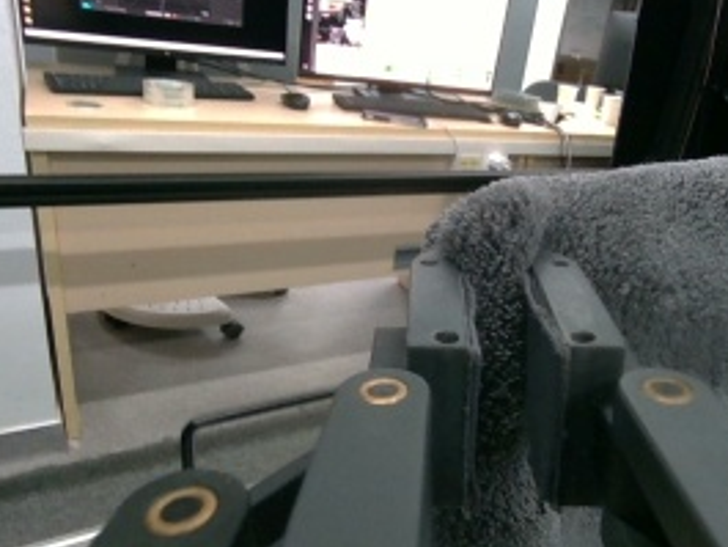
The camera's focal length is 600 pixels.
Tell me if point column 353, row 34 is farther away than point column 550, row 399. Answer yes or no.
yes
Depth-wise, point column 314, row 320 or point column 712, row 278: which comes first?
point column 712, row 278
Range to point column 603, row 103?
~2.01 metres
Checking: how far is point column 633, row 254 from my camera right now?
~0.12 metres
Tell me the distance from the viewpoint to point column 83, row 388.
~1.60 metres
